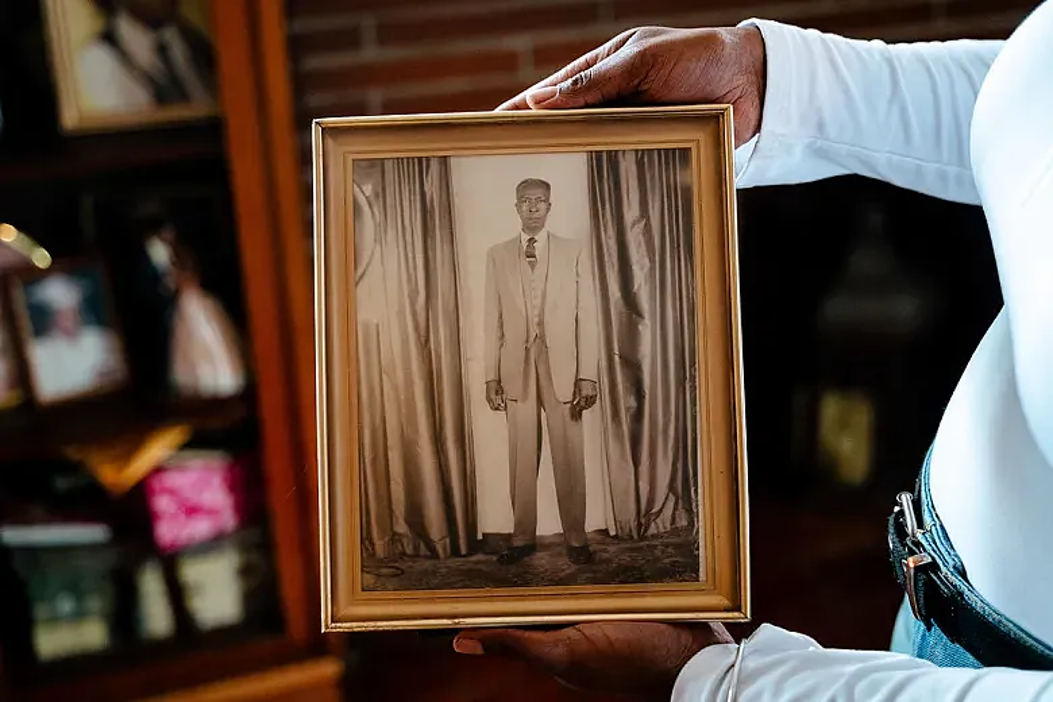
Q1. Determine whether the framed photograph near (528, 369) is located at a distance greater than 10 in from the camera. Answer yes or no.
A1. Yes

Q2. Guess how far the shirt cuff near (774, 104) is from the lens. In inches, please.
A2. Measured from the camera, the shirt cuff near (774, 104) is 36.9 in away.

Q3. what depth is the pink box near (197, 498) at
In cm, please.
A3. The pink box near (197, 498) sits 155.5 cm from the camera.

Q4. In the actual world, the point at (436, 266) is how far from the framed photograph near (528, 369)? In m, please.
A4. The point at (436, 266) and the framed photograph near (528, 369) are 0.078 m apart.

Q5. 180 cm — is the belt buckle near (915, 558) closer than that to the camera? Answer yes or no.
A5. Yes

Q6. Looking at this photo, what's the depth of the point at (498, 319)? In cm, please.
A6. In camera coordinates, the point at (498, 319) has a depth of 83.0 cm.

